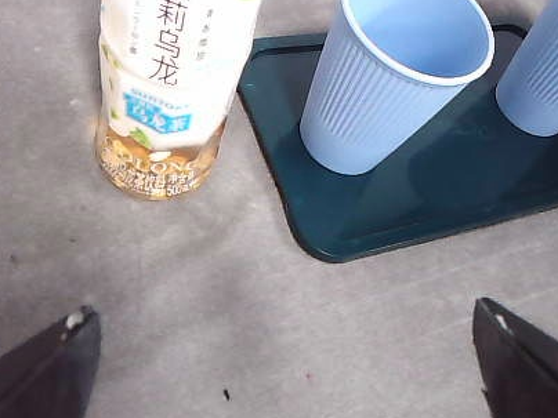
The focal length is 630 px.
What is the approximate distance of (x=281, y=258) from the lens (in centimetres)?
35.8

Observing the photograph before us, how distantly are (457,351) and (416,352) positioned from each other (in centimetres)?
2.7

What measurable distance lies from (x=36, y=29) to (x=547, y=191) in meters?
0.356

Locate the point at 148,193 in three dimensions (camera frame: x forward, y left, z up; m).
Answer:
(0.344, 0.071, 0.008)

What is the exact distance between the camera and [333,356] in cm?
34.0

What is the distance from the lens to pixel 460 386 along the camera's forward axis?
353 mm

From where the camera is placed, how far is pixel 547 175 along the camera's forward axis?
44.5cm

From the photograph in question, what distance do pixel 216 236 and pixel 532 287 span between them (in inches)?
8.01

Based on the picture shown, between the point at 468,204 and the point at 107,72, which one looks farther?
the point at 468,204

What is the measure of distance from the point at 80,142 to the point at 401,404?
0.227m

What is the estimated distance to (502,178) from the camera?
0.431 metres

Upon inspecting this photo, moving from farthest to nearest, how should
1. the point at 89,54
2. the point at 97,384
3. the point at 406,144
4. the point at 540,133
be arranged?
1. the point at 540,133
2. the point at 406,144
3. the point at 89,54
4. the point at 97,384

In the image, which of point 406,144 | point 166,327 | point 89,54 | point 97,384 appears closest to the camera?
point 97,384

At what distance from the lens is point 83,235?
0.333m

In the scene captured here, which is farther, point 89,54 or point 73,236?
point 89,54

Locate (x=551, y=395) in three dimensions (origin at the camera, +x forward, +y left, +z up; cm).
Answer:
(9.2, -3.9, -2.7)

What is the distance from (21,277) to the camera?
31.4cm

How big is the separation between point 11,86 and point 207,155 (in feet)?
0.415

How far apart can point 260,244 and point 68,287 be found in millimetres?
104

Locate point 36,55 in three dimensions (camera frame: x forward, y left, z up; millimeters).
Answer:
(377, 146, 93)

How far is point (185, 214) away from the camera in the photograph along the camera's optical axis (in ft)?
1.163

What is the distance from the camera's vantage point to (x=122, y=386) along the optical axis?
0.304 metres
